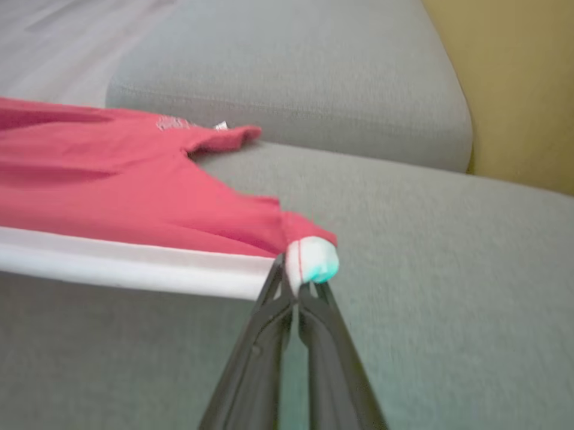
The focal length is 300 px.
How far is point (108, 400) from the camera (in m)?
0.141
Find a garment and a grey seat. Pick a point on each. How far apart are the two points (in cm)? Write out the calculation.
Garment: at (78, 171), depth ≈ 20.7 cm
Grey seat: at (325, 69), depth ≈ 41.3 cm
Offset in the image plane ≈ 27.5 cm
Depth offset = 41.3 − 20.7 = 20.6 cm
Total distance = √(offset in the image plane² + depth offset²) = √(27.5² + 20.6²) = 34.4 cm
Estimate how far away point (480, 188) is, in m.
0.281
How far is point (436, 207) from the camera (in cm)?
24.9
